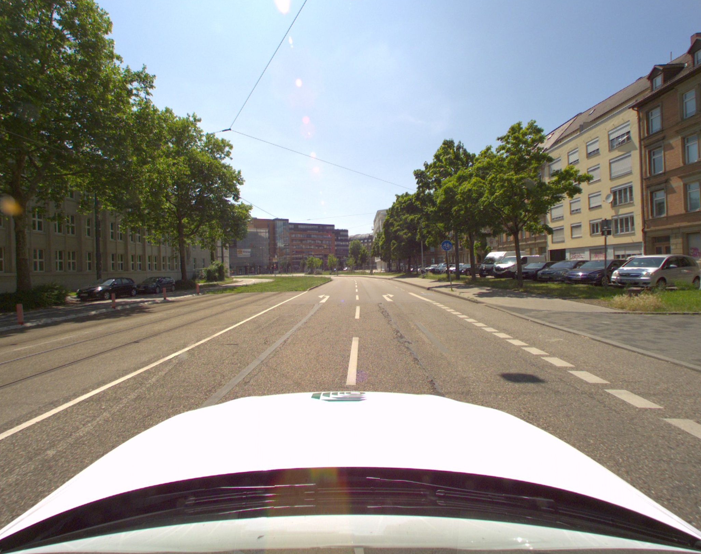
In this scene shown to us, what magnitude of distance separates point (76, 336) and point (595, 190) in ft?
143

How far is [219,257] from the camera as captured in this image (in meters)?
57.0

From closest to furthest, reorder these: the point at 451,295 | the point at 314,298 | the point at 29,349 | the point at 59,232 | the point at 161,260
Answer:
the point at 29,349, the point at 314,298, the point at 451,295, the point at 59,232, the point at 161,260

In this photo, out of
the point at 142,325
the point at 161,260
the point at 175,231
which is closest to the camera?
the point at 142,325

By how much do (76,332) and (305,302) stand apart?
27.6 feet

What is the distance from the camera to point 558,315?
32.8 feet

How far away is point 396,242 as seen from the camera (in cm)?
4814

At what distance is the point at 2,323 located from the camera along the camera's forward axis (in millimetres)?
10855

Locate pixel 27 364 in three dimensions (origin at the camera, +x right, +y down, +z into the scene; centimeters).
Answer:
(-557, 149, 543)

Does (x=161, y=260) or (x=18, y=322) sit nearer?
(x=18, y=322)

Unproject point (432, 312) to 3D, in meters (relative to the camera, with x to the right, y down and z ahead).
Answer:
(2.65, 1.14, 11.07)

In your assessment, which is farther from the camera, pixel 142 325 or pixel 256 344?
pixel 142 325

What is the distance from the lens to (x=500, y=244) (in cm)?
5765

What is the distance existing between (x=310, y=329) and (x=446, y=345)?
332 cm

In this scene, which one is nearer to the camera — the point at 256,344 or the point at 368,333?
the point at 256,344

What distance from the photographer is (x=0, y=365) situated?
546 cm

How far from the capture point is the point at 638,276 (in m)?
14.9

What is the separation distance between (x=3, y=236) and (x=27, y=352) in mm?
27927

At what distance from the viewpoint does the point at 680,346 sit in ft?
20.4

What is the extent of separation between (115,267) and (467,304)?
39001mm

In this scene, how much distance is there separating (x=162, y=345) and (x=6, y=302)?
16.1 meters

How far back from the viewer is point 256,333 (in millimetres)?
7681

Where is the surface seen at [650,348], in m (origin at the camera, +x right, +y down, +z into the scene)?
(5.29, 1.25, 6.20)
